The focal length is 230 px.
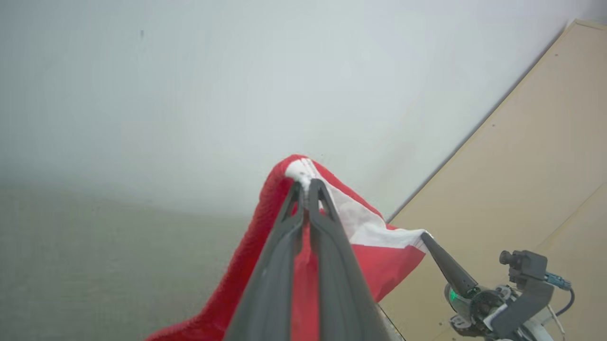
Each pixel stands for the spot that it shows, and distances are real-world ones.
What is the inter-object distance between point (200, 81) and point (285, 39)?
0.211 m

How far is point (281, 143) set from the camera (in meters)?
0.667

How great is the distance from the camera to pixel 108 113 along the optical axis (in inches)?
15.94

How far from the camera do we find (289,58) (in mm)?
540

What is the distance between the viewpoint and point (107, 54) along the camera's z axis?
36.1cm

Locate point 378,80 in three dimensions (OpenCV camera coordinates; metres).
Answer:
(0.231, -0.315, 0.707)

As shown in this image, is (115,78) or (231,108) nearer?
(115,78)

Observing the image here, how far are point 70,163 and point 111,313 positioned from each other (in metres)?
0.335

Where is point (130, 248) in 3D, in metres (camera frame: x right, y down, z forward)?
(-0.249, 0.096, 0.322)

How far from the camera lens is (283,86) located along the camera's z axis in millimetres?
571

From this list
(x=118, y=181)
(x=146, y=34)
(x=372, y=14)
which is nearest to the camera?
(x=146, y=34)

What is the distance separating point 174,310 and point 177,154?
343mm

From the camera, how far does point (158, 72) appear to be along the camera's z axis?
414 millimetres

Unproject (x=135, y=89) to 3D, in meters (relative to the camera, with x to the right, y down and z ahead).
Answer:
(-0.308, -0.170, 0.409)

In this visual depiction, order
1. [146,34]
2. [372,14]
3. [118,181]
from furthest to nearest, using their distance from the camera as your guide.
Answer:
[372,14] > [118,181] > [146,34]

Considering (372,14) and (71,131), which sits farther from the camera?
(372,14)

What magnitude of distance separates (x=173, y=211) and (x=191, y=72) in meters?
0.347

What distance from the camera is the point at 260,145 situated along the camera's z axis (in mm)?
628

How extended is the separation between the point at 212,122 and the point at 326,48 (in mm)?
338

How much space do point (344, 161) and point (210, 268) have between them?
604mm

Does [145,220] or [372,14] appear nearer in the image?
[145,220]

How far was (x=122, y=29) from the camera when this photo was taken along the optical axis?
355 mm

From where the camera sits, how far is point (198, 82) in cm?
46.2
